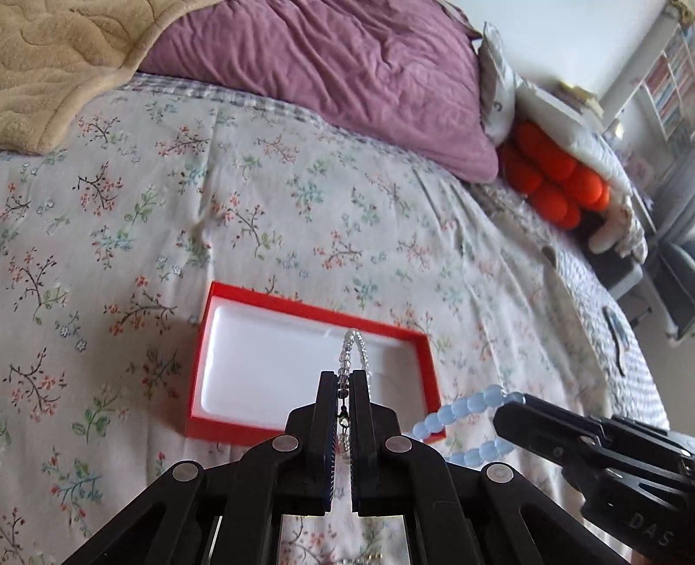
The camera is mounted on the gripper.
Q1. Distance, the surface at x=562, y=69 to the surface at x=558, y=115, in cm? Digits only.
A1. 67.4

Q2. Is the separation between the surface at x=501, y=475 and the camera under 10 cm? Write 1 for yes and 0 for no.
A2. 1

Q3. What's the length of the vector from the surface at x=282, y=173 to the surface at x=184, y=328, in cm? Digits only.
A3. 20.7

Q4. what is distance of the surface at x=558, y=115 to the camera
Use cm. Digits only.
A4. 61.9

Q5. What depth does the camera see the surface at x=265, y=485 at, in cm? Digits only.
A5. 6.3

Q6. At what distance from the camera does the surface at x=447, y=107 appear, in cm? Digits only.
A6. 59.6

